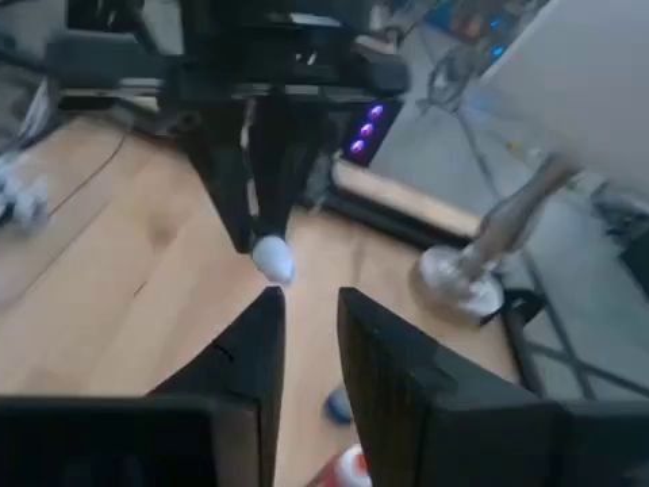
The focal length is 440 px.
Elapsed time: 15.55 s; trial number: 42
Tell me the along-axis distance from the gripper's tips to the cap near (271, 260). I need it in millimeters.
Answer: 92mm
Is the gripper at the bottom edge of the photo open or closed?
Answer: It is open, with a gap between its two jaws.
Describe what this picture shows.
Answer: A blurry view over a light wooden table shows dark gripper jaws in the foreground, another black robotic gripper holding a small white object, and a metal stand and cables nearby.
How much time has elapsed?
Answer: 15.55 s
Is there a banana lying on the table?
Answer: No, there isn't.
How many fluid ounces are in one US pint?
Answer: There are 16 US fluid ounces in one US pint.
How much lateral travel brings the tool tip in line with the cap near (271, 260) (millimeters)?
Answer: left by 7mm
